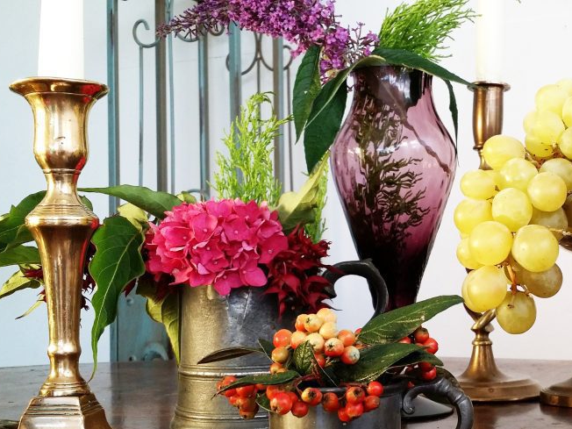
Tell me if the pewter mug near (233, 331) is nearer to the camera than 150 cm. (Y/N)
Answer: Y
